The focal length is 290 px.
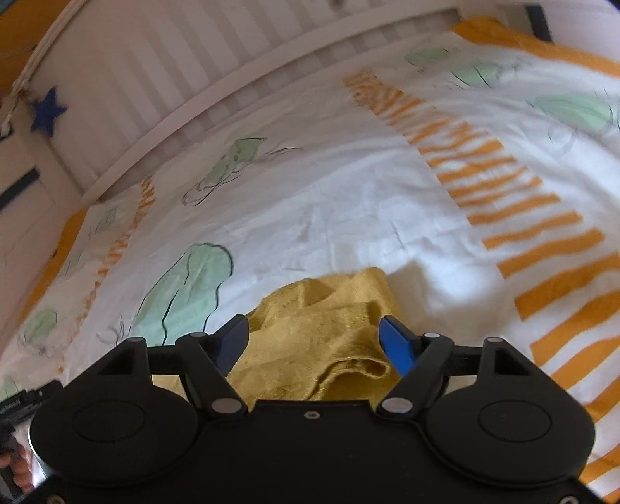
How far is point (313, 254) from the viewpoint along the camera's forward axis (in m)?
0.27

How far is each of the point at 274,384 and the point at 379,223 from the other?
16.6 centimetres

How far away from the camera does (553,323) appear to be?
0.12 metres

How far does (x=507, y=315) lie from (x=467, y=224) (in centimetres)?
8.9

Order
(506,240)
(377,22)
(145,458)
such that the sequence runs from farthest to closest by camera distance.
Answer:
1. (377,22)
2. (506,240)
3. (145,458)

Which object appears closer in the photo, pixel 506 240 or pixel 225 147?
pixel 506 240

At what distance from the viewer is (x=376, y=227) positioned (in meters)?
0.26

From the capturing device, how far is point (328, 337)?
7.49 inches

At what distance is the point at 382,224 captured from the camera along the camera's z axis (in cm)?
25.7

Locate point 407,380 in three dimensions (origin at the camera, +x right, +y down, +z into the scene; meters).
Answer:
(0.024, 0.032, 0.066)

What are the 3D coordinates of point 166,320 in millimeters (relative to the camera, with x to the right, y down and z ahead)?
(-190, 82, 331)

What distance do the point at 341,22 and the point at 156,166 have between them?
2.780 feet

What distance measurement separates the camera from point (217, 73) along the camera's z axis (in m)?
0.79

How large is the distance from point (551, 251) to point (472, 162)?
0.15 m

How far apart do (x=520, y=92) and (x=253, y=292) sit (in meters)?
0.48

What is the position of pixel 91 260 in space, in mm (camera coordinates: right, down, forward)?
(-659, 13, 670)

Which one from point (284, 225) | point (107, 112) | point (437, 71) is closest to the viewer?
point (284, 225)

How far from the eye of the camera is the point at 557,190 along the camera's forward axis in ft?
0.59

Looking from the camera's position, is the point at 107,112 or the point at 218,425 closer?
the point at 218,425

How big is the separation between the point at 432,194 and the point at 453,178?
0.108 ft

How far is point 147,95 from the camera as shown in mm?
813

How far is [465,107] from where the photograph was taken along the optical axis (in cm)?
34.8

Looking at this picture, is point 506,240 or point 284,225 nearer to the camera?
point 506,240
